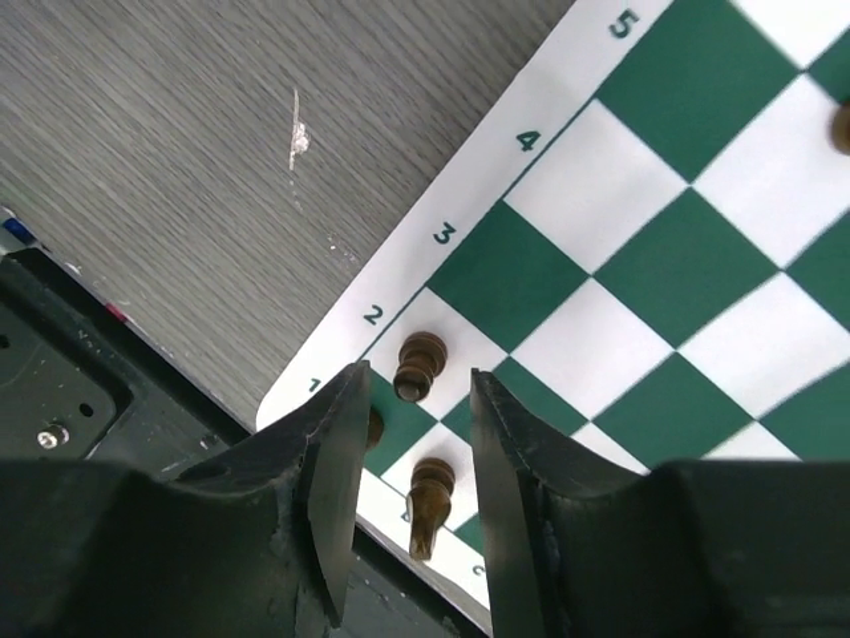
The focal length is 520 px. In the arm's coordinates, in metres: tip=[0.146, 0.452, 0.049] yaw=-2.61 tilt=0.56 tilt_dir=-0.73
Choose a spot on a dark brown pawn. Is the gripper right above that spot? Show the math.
Dark brown pawn: at (423, 352)
Where the gripper would land: (423, 367)
Error right in the picture ~ -0.003 m
Error up in the picture ~ -0.001 m
Picture right, in the arm's axes = (cos(yaw), sin(yaw)) = (cos(-2.61), sin(-2.61)) = (-0.862, -0.507)
Picture up, in the arm's axes = (-sin(yaw), cos(yaw)) = (0.507, -0.862)
Move = error right * picture right + error up * picture up = -0.003 * (-0.862, -0.507) + (-0.001) * (0.507, -0.862) = (0.002, 0.002) m
Goal = tip + move = (0.146, 0.452) + (0.002, 0.002) = (0.148, 0.454) m
Length of the move = sqrt(0.002**2 + 0.002**2) = 0.003 m
Lined up (within 0.02 m)? 0.003 < 0.02, so yes
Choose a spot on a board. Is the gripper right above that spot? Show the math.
Board: at (627, 249)
Where the gripper would land: (423, 367)
Error right in the picture ~ 0.057 m
Error up in the picture ~ 0.035 m
Picture right, in the arm's axes = (cos(yaw), sin(yaw)) = (cos(-2.61), sin(-2.61)) = (-0.862, -0.507)
Picture up, in the arm's axes = (-sin(yaw), cos(yaw)) = (0.507, -0.862)
Move = error right * picture right + error up * picture up = 0.057 * (-0.862, -0.507) + 0.035 * (0.507, -0.862) = (-0.031, -0.059) m
Goal = tip + move = (0.146, 0.452) + (-0.031, -0.059) = (0.115, 0.393) m
Length of the move = sqrt((-0.031)**2 + (-0.059)**2) = 0.067 m
Lined up (within 0.02 m)? 0.067 >= 0.02, so no
